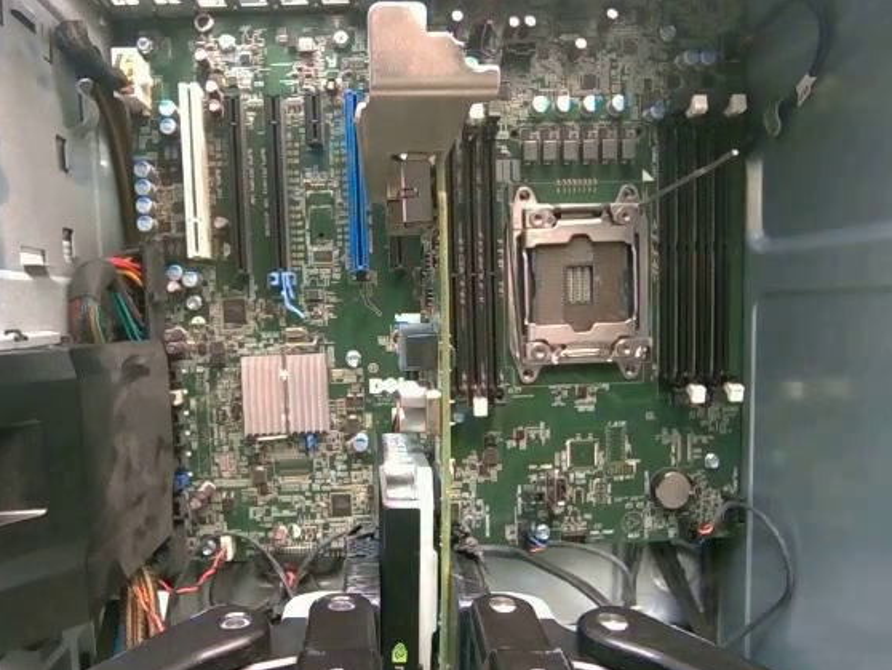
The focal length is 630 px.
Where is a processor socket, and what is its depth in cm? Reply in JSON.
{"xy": [579, 261], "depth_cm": 33.1}
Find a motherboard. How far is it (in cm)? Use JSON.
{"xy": [597, 389], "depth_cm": 34.0}
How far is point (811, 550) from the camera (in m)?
0.294
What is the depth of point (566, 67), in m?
0.326
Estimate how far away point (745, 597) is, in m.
0.344
